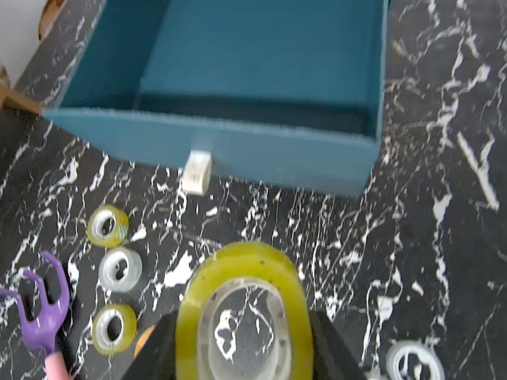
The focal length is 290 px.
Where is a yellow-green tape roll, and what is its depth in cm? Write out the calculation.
Location: (244, 263)
Edges: (176, 330), (310, 329)
Span in the image = √((310 - 176)² + (330 - 329)²) = 134 px
True span ≈ 3.8 cm
Distance = focal length × true span / span in the image = 290 × 3.8 / 134 = 8.2 cm
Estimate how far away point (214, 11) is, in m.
0.25
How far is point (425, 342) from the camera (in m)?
0.26
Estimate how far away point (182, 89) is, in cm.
23.2
